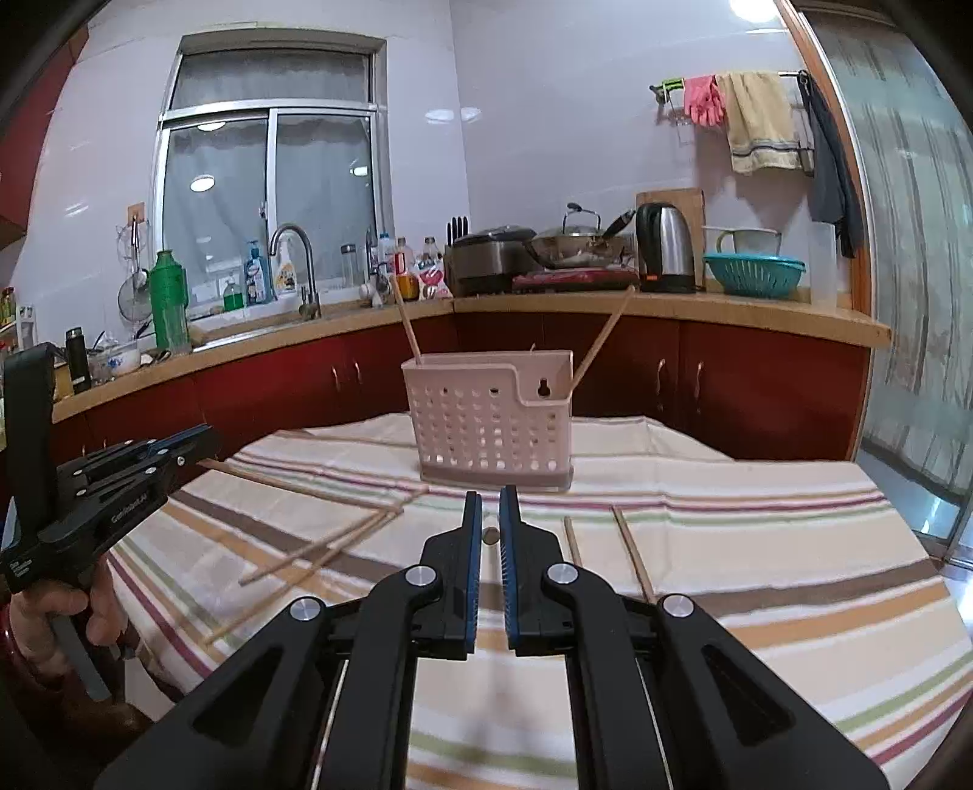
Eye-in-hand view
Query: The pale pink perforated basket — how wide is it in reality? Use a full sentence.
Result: Edge to edge, the pale pink perforated basket spans 0.180 meters.
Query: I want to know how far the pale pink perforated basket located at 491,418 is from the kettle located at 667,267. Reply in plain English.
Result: Straight-line distance, the pale pink perforated basket located at 491,418 to the kettle located at 667,267: 0.645 meters.
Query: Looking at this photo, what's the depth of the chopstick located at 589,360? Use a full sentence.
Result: The depth of the chopstick located at 589,360 is 0.354 meters.
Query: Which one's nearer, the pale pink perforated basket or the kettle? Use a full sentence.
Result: Depth-wise, of the pale pink perforated basket and the kettle, the nearer is the pale pink perforated basket.
